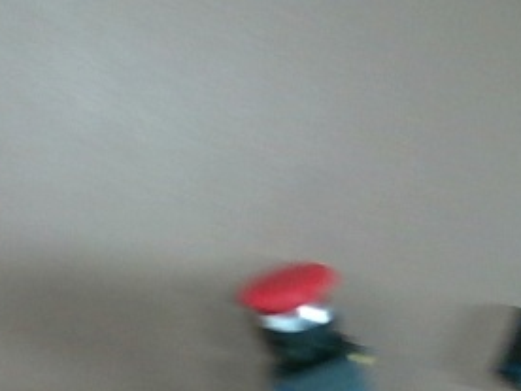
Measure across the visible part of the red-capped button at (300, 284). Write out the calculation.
Actual size: about 4.0 cm
Edge pixels: (240, 302), (336, 275)
Size in the image = sqrt((336 - 240)^2 + (302 - 275)^2) = 100 px
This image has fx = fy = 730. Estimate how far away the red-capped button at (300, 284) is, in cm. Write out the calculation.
Depth = focal length * actual size / size in the image = 730 * 4.0 / 100 = 29.2 cm
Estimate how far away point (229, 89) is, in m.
0.314
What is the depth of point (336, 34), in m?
0.316
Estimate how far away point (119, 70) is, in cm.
31.1
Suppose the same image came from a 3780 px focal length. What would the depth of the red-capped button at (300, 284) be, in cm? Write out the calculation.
Depth = focal length * actual size / size in the image = 3780 * 4.0 / 100 = 151.2 cm
